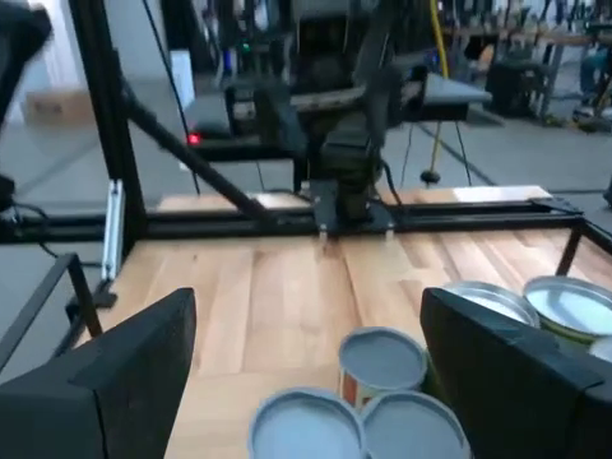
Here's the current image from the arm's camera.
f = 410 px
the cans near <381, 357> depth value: 32 cm
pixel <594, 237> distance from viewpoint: 66 cm
